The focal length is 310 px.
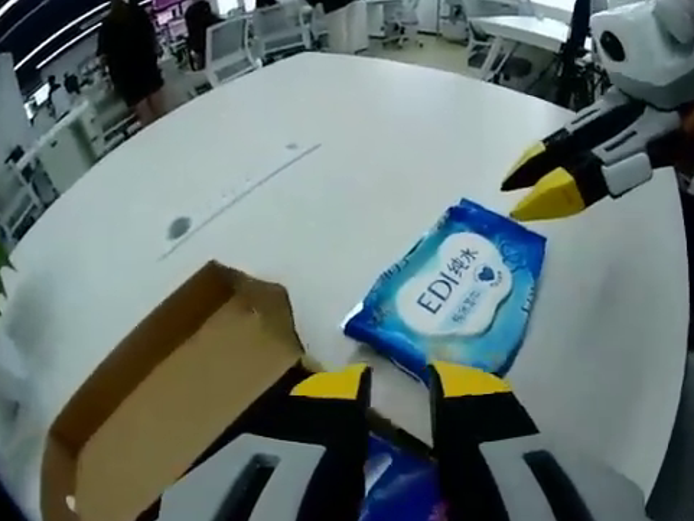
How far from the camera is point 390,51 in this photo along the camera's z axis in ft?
11.143

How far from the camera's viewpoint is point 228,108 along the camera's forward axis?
63.8 cm

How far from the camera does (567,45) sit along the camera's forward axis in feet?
1.736

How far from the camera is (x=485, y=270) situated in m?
0.238

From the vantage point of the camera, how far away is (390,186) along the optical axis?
14.44 inches

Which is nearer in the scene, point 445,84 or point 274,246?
point 274,246

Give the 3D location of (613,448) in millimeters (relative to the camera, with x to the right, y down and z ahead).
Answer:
(202, 165, 139)

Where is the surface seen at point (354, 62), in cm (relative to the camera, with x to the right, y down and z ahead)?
(-0.1, -56.1, 74.4)

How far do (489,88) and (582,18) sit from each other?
411 millimetres

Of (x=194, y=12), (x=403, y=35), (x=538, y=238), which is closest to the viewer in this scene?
(x=538, y=238)

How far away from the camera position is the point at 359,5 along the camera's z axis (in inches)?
111.08

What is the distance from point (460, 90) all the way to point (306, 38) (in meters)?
2.939

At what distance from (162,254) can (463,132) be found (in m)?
0.484

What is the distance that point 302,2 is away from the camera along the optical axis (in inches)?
92.29

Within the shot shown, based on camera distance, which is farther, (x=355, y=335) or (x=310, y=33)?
(x=310, y=33)

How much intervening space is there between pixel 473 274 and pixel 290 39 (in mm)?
3339

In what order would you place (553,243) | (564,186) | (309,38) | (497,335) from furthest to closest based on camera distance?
(309,38) → (553,243) → (497,335) → (564,186)

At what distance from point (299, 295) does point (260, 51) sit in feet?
10.207

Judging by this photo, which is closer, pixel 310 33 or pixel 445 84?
pixel 445 84

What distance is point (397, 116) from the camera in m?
0.489

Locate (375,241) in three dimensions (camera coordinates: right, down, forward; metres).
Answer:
(0.030, -0.019, 0.316)

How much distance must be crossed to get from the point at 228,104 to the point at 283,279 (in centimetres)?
58.7

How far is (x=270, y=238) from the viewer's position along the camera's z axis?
0.339 meters
